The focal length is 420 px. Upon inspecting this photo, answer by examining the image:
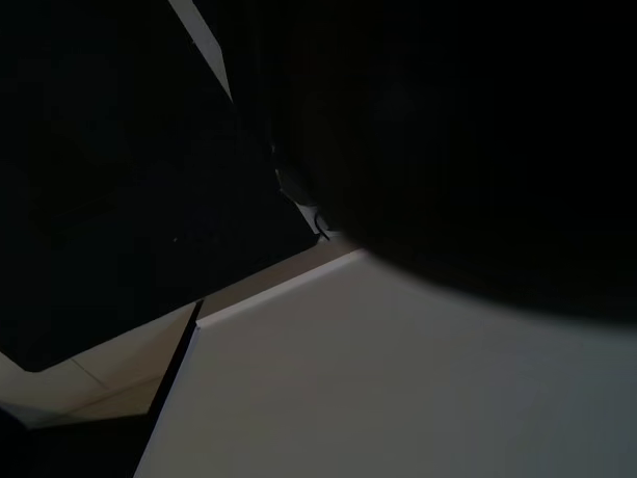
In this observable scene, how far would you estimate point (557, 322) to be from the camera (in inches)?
6.18

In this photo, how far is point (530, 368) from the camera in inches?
5.83

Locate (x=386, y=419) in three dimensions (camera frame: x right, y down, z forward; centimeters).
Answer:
(2.4, 6.5, 15.3)

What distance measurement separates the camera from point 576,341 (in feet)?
0.49

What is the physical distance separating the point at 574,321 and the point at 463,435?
6.1 centimetres

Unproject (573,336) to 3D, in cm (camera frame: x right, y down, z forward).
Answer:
(9.2, 3.5, 15.2)

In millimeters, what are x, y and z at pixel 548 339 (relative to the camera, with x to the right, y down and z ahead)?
(84, 37, 154)

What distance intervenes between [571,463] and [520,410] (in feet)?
0.07

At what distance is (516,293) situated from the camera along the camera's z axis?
0.563 feet

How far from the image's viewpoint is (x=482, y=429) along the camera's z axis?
0.14 meters

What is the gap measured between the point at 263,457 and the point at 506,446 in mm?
86

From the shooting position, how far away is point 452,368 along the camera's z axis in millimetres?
159

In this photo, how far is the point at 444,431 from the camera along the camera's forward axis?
0.14m

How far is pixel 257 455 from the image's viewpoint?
161 millimetres

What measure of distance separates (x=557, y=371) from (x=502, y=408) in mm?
23

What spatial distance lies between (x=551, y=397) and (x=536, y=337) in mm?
25

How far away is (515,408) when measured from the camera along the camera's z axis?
0.14 m

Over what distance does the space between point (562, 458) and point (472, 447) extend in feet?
0.08
